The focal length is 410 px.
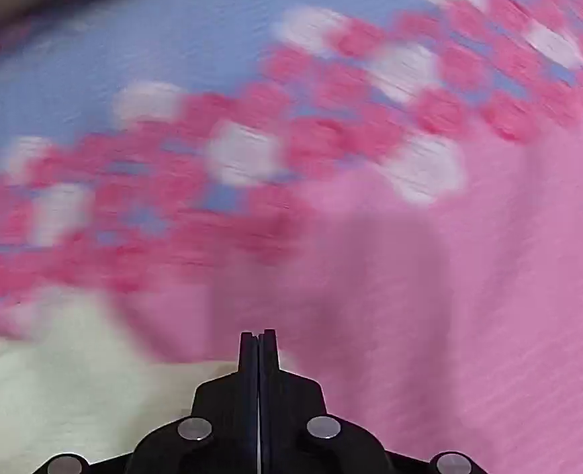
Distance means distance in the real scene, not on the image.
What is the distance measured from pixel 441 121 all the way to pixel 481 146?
0.021 meters

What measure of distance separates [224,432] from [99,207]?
143mm

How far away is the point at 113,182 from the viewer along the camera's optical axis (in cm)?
18.8

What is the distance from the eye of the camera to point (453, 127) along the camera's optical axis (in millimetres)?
172

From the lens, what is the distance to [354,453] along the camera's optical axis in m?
0.070

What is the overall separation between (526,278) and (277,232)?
10.1cm

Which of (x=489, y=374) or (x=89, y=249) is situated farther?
(x=89, y=249)

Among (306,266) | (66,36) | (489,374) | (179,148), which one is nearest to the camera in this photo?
(489,374)

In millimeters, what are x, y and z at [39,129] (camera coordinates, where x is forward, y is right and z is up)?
(214, -152, 67)

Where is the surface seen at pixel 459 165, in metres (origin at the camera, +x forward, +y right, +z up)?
(0.165, 0.071, 0.030)

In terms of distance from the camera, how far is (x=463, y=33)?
0.189 m

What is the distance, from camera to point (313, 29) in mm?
204

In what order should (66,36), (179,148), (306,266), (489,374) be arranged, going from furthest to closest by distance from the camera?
(66,36) → (179,148) → (306,266) → (489,374)

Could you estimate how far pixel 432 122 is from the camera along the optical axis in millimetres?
174

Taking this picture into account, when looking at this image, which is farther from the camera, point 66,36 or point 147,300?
point 66,36

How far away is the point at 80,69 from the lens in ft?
0.737

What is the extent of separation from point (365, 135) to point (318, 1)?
0.323 ft

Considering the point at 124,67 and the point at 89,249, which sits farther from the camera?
the point at 124,67

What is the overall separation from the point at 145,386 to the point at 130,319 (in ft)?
0.094

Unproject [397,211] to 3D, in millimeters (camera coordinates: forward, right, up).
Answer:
(161, 42, 10)

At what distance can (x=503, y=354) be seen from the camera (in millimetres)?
133

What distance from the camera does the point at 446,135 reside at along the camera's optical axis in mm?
171

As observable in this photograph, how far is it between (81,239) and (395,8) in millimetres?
205
